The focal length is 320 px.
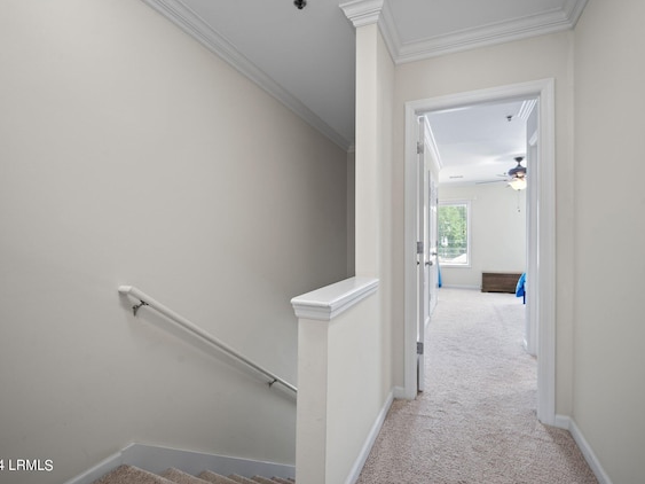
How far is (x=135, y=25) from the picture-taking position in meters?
1.73

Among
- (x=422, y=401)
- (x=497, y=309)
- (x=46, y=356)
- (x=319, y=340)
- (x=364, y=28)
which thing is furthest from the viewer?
(x=497, y=309)

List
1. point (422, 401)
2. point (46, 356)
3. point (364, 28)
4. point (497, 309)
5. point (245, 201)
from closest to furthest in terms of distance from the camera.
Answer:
point (46, 356), point (364, 28), point (422, 401), point (245, 201), point (497, 309)

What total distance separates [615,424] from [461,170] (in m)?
5.80

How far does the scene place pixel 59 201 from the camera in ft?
4.63

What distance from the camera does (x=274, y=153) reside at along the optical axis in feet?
9.70

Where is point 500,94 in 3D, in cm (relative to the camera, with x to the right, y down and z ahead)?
(112, -93, 202)

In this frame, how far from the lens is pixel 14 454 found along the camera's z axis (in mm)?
1270

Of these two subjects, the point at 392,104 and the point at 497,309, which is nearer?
the point at 392,104

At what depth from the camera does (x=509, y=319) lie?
15.2 feet

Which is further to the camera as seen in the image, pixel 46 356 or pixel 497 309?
pixel 497 309

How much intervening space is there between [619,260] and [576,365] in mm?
795

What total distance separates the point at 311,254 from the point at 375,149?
200 cm

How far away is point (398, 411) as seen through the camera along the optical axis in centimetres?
207

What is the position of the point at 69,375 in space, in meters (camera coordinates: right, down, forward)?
(-1.11, 0.58, 1.44)

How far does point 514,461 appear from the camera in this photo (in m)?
1.59

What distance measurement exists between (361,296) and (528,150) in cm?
252

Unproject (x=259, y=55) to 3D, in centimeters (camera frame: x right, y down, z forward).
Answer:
(-46, -138, 240)

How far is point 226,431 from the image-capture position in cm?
232

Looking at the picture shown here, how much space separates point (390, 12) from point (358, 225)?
1.25m

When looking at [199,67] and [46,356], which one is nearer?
[46,356]

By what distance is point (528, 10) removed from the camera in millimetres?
1838

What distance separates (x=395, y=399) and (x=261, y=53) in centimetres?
265
